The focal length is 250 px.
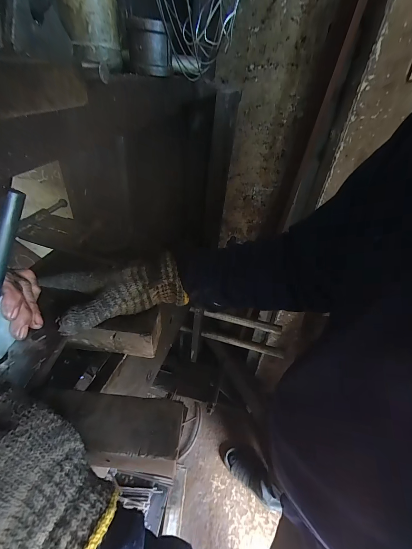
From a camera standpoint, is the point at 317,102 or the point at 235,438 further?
the point at 235,438

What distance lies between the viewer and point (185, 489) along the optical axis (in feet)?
3.222

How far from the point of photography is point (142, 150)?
21.51 inches

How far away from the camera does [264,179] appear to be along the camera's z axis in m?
0.788

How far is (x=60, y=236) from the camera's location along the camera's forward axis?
50.7 centimetres

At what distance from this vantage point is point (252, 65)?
1.982 ft

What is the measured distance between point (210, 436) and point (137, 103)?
124.5 cm

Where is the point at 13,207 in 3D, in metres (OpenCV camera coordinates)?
(-0.165, -0.058, 0.217)

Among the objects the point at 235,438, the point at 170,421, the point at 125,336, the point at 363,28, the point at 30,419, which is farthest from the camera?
the point at 235,438

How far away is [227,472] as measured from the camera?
103.1cm

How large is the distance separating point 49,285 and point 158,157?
0.371m

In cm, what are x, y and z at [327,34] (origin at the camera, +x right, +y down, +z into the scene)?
(27.6, -54.4, 57.1)

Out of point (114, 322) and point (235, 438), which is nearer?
point (114, 322)

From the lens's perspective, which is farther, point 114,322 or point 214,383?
point 214,383

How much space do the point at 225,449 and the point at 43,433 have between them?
114.0cm

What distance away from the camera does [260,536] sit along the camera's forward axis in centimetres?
89.9

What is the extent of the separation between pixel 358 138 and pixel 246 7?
0.360 m

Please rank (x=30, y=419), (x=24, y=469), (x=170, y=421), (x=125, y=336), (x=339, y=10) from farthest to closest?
1. (x=339, y=10)
2. (x=125, y=336)
3. (x=170, y=421)
4. (x=30, y=419)
5. (x=24, y=469)

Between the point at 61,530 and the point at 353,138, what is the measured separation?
704mm

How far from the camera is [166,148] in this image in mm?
535

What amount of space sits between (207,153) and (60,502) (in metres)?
0.561

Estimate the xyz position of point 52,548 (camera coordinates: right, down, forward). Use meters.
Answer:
(-0.088, 0.158, 0.146)

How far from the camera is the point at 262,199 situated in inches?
32.55
